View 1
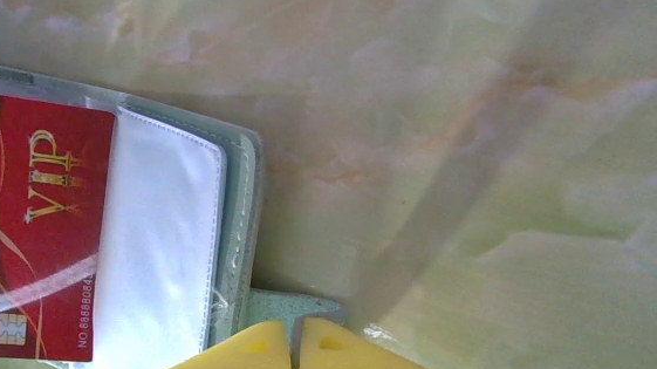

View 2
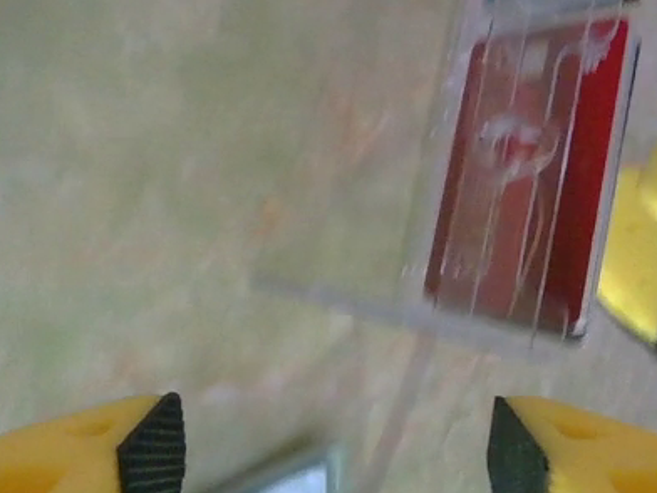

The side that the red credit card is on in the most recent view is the right.
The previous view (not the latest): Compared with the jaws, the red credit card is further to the left in the image.
